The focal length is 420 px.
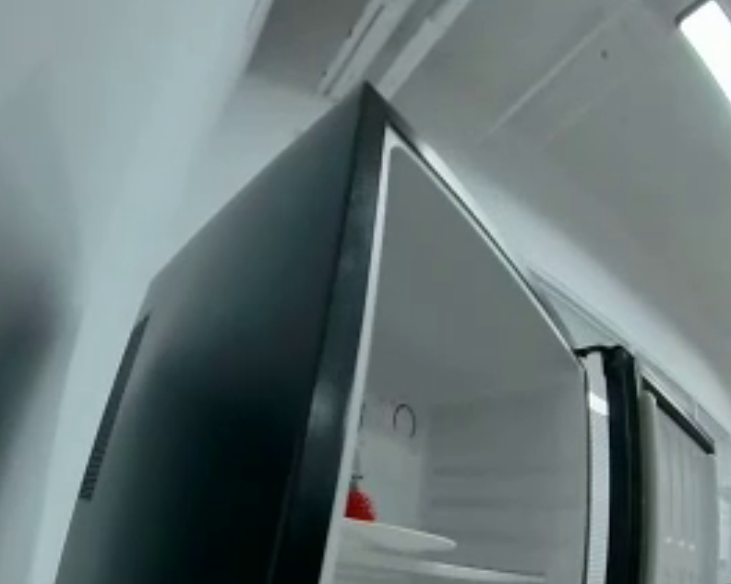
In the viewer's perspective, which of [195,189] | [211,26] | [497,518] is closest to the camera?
[497,518]

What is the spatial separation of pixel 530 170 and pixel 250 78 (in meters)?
1.702

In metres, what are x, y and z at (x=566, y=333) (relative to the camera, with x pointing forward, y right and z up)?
(0.453, 0.219, -0.038)

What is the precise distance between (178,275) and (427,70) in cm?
250.2

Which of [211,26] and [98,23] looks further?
[211,26]

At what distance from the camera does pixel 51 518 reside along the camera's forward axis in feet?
1.500

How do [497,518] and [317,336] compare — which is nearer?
[317,336]

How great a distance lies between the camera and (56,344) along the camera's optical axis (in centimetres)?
34.5

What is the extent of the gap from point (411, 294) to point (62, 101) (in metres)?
0.305

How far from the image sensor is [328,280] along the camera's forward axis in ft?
0.578

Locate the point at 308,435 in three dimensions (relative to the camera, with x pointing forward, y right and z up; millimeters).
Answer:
(139, -19, -50)

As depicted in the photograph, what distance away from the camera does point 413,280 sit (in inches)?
14.58

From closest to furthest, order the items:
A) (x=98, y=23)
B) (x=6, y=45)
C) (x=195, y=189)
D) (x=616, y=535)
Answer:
(x=6, y=45) < (x=98, y=23) < (x=616, y=535) < (x=195, y=189)

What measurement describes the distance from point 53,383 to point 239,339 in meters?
0.321

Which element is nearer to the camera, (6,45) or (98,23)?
(6,45)

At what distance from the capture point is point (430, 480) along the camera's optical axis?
51.4 centimetres

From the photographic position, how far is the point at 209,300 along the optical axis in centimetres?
26.3

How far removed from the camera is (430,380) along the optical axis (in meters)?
0.531

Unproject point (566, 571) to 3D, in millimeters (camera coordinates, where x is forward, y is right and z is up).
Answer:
(358, 219, -268)

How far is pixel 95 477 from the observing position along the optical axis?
0.968 ft

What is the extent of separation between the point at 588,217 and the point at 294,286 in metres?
3.062

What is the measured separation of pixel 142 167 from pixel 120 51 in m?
0.240

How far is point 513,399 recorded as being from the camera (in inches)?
19.84
